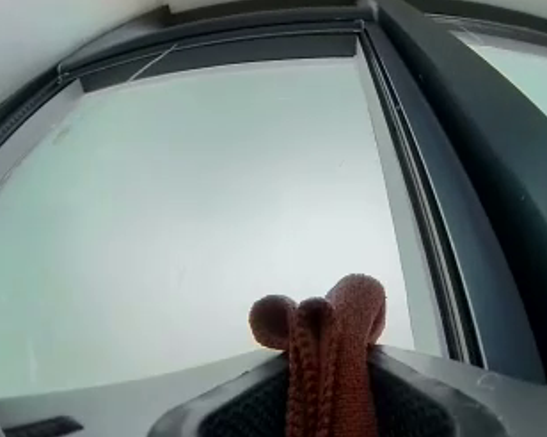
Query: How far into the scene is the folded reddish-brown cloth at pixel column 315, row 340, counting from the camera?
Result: Roughly 3.5 in.
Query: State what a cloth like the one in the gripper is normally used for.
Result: A cloth like this is normally used for wiping and cleaning surfaces.
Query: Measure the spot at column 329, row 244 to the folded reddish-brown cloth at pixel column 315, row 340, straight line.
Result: Roughly 6.6 in.
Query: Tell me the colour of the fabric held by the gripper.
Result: The fabric is reddish-brown.
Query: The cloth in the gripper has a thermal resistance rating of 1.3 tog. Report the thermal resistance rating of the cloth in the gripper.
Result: The cloth's thermal resistance rating is 1.3 tog.
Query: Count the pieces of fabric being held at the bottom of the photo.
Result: Just one.
